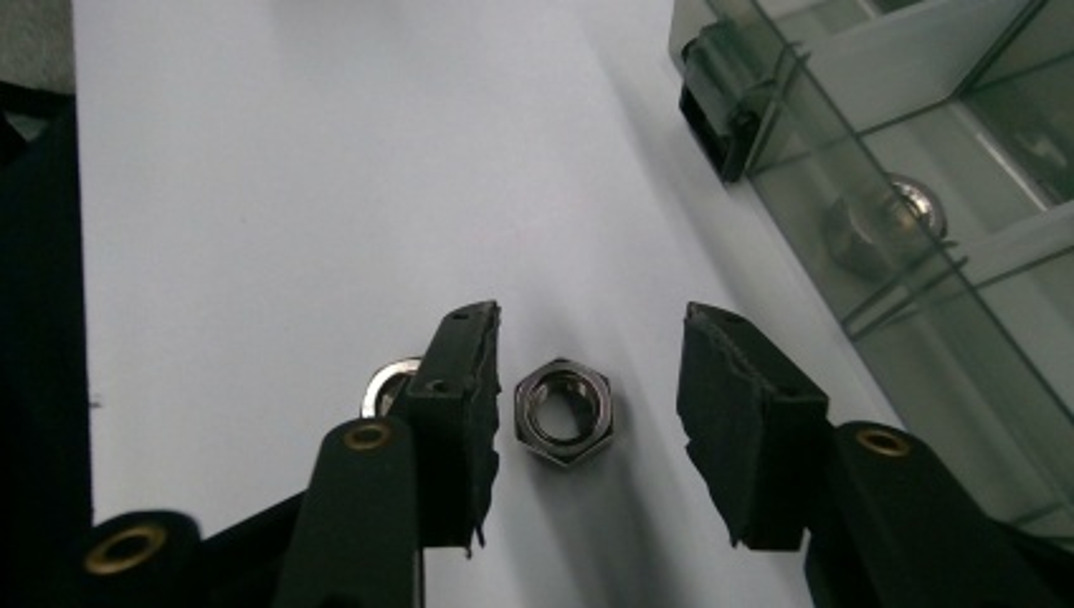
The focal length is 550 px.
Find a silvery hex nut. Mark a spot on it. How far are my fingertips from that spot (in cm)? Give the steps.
Where the fingertips would meet: at (580, 335), depth ≈ 11.2 cm
Silvery hex nut: at (566, 376), depth ≈ 12.0 cm
Forward = object depth - fingertip depth = 12.0 - 11.2 = 0.8 cm
Right of the fingertips ≈ -0.2 cm
Down from the fingertips ≈ 0.9 cm
Total distance = √(forward² + right² + down²) = √(0.8² + (-0.2)² + 0.9²) = 1.2 cm
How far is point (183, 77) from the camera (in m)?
0.176
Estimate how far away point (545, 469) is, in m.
0.120
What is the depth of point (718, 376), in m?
0.079
